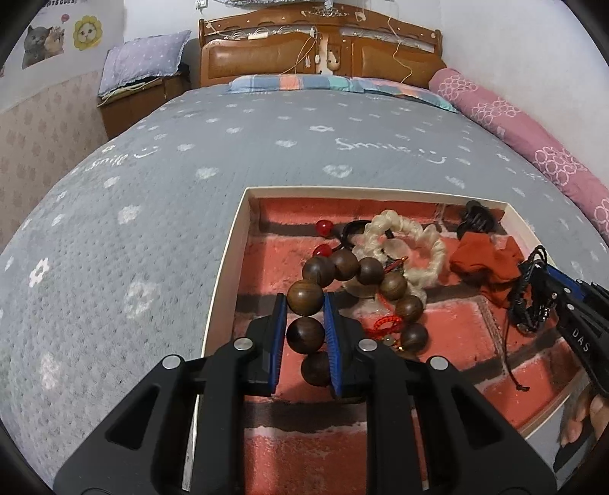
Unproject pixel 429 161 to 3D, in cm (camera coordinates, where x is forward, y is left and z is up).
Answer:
(38.3, -23.8, 15.4)

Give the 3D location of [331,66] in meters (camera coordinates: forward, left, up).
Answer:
(1.228, -0.180, 1.165)

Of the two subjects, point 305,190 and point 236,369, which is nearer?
point 236,369

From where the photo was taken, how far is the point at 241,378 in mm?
63

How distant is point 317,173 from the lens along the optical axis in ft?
1.03

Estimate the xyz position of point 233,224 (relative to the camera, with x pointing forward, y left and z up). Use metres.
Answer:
(0.173, 0.053, 0.014)

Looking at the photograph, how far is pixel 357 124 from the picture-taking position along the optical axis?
52.4cm

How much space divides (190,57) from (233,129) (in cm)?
139.8

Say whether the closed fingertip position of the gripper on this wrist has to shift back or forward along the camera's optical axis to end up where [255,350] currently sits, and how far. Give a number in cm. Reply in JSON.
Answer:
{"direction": "back", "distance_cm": 5.7}

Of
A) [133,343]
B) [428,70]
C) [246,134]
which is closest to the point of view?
[133,343]

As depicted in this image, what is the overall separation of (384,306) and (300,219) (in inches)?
4.54

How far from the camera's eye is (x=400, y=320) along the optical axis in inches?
5.18

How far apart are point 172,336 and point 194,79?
176.7cm

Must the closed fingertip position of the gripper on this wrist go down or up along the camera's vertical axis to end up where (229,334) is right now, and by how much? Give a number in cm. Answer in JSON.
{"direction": "down", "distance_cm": 2.4}

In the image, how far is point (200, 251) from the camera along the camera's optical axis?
198 millimetres

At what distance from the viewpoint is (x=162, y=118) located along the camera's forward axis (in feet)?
2.09

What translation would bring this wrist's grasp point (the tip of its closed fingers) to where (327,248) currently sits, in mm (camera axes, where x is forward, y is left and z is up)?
(57, -19, 30)

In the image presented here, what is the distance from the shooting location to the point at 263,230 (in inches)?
8.58

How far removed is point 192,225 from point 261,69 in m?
1.46

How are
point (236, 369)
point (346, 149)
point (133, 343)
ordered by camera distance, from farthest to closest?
1. point (346, 149)
2. point (133, 343)
3. point (236, 369)

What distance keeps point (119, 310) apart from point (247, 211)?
146 millimetres

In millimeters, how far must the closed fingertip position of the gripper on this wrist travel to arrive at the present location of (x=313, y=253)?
66

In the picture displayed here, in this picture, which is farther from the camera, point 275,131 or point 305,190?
point 275,131

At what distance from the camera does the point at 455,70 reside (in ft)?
3.39

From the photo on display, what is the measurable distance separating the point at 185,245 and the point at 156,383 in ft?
0.56

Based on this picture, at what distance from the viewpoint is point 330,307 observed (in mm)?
105

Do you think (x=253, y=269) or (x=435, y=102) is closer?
(x=253, y=269)
